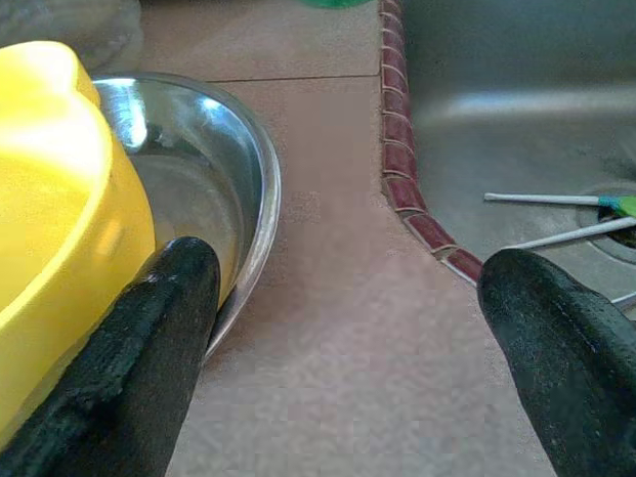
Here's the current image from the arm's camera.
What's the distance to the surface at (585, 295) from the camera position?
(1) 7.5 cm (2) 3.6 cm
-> (1) 7.5 cm
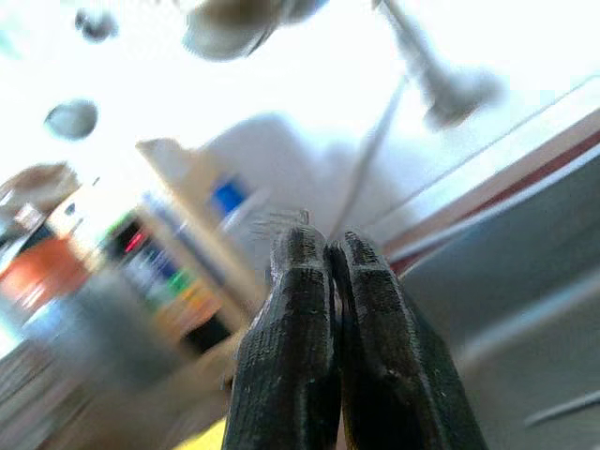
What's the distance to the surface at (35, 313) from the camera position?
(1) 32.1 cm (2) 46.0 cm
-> (1) 32.1 cm
